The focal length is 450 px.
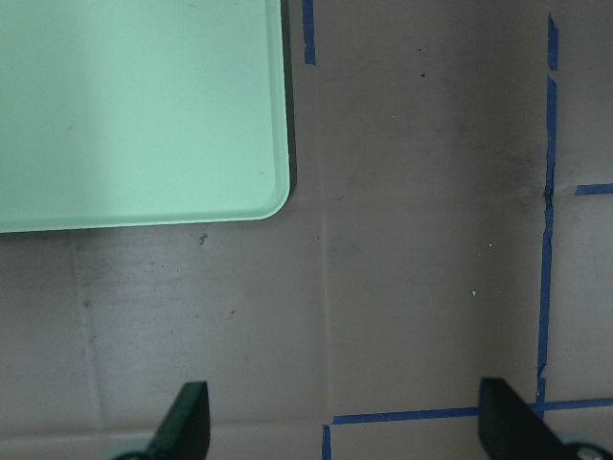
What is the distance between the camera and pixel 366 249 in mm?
455

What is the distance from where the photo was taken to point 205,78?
16.55 inches

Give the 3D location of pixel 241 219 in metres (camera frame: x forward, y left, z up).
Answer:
(0.438, 0.065, 0.011)

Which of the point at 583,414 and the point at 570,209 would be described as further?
the point at 583,414

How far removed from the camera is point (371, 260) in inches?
18.01

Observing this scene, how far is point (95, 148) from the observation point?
16.81 inches

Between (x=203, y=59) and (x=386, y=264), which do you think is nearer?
(x=203, y=59)

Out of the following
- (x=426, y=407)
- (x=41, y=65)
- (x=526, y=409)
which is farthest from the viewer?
(x=426, y=407)

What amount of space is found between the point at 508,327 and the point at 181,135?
39.1 cm

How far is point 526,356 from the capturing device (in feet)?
1.581

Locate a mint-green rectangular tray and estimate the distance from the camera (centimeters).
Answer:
(135, 106), 42.2 centimeters

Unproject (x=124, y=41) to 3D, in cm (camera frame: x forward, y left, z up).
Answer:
(41.1, 17.0, 17.6)

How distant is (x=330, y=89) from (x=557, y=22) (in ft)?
0.742

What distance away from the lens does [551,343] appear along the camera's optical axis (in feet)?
1.575

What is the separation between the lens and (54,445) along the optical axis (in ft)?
1.574

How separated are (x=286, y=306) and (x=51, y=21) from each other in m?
0.349

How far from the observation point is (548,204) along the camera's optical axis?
45.4 cm

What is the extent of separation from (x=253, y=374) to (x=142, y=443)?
14.6cm
